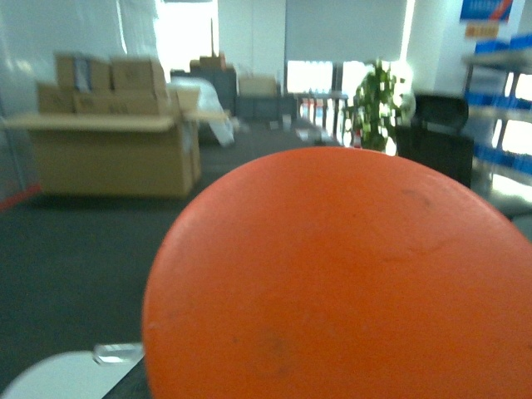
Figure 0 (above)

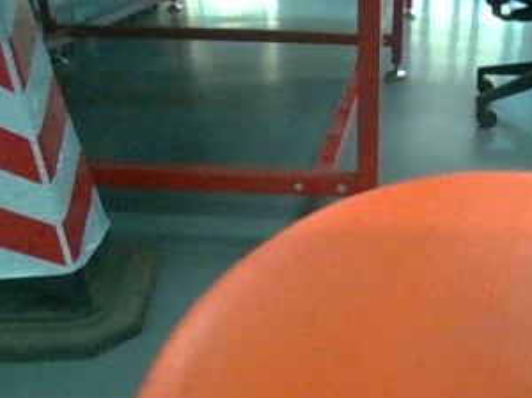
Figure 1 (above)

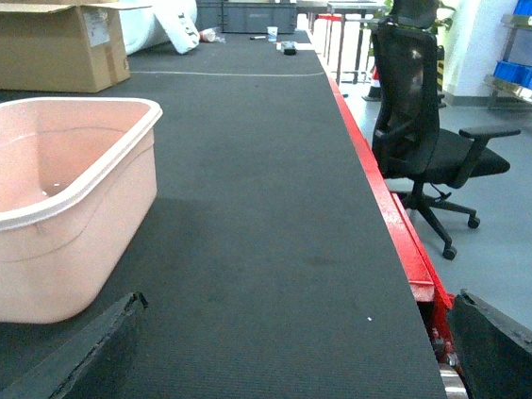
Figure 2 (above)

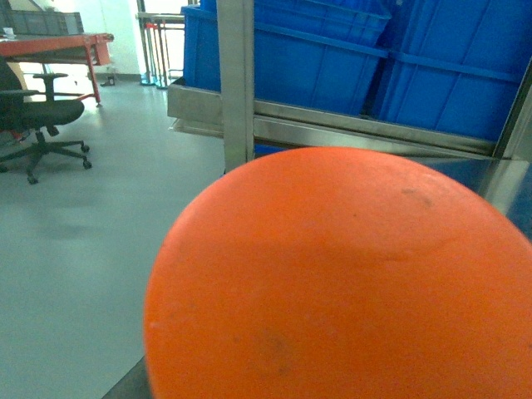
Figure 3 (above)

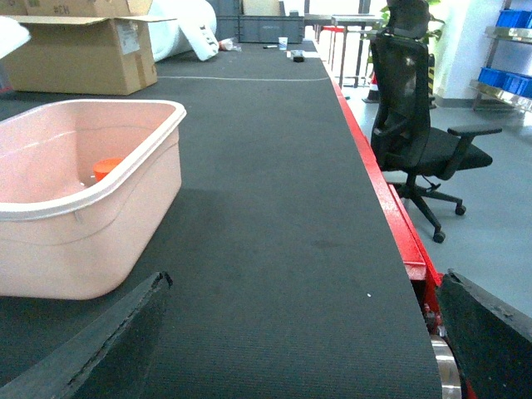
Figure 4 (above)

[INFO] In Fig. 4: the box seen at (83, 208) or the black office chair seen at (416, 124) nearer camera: box
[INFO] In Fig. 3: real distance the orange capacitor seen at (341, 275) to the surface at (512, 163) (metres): 0.848
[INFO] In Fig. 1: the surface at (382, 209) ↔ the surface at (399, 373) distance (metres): 0.029
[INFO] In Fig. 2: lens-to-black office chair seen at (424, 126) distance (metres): 1.563
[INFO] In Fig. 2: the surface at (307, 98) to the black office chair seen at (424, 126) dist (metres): 0.664
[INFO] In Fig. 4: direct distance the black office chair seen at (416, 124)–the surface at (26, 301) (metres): 1.570
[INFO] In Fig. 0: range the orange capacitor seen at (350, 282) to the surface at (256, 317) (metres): 0.018
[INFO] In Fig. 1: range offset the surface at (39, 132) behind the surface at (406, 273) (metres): 1.049
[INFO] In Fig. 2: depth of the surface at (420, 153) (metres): 1.627
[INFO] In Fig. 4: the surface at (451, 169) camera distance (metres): 1.610
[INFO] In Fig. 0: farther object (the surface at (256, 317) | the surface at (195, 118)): surface at (195, 118)
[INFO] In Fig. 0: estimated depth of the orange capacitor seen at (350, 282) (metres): 0.063
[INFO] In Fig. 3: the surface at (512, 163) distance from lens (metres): 0.730
